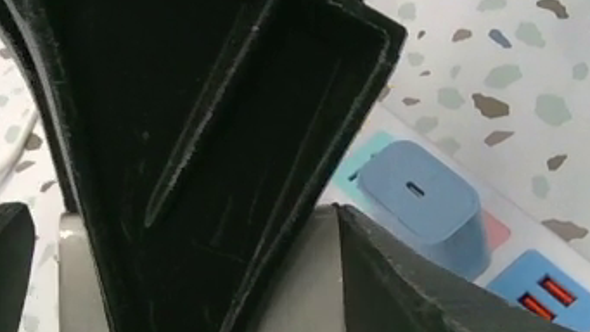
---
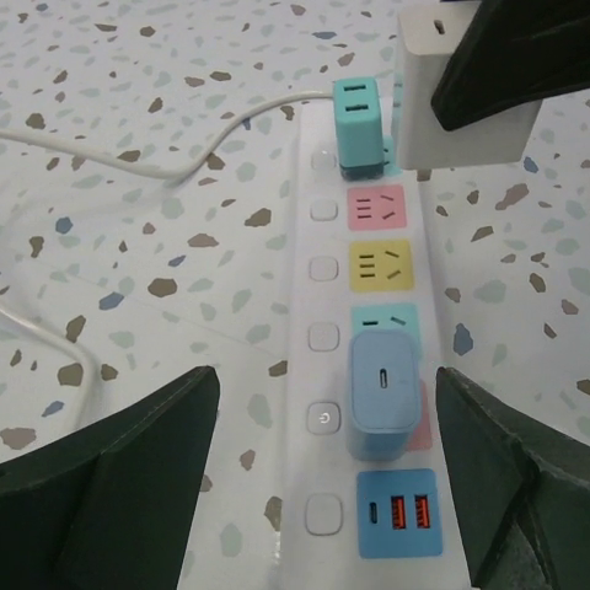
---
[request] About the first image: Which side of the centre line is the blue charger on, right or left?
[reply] right
